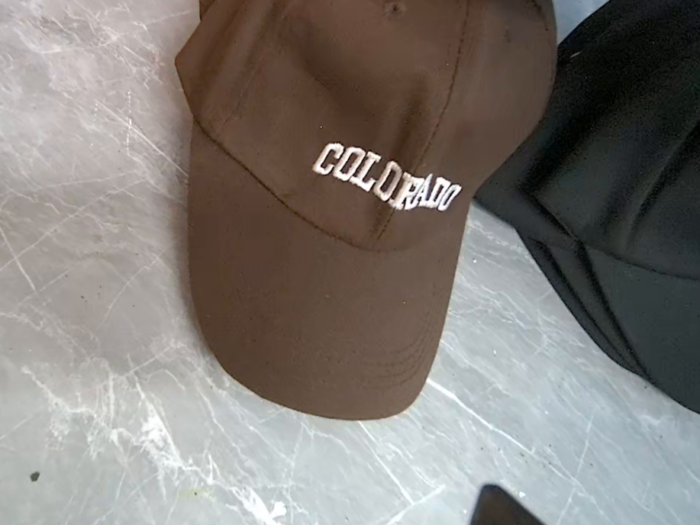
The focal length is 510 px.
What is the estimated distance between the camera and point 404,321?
28.2 cm

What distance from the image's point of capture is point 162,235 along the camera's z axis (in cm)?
26.6

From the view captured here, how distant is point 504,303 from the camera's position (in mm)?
348

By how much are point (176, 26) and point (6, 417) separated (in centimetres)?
23.7

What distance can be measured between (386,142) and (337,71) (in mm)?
37

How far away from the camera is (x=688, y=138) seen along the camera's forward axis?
30.3 cm

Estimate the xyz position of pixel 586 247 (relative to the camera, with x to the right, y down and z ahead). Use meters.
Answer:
(0.130, -0.010, 0.338)

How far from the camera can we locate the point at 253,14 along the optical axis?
238 millimetres

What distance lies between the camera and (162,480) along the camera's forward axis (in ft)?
0.77

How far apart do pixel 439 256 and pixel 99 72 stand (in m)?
0.22

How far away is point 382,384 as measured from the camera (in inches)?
10.69

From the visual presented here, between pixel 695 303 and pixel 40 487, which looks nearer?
pixel 40 487

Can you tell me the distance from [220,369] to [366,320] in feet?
0.26

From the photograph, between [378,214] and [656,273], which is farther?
[656,273]

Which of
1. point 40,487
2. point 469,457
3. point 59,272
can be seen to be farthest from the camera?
point 469,457

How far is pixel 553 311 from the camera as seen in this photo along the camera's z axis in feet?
1.19

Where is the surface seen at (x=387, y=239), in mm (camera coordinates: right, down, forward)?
(15, -11, 259)
